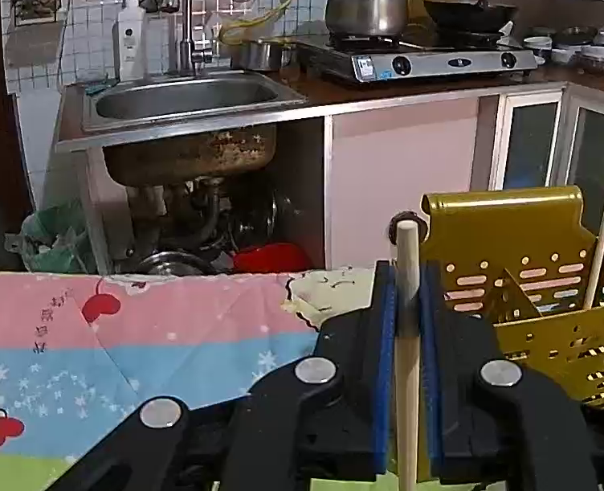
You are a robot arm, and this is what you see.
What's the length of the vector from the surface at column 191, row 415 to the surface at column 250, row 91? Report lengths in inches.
48 inches
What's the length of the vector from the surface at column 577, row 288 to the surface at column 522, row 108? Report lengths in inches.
50 inches
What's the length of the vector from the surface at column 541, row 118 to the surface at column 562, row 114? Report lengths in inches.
4 inches
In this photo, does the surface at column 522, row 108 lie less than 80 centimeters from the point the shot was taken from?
no
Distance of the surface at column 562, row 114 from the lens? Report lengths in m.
1.46 meters
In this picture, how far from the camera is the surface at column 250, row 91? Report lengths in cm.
122 centimeters
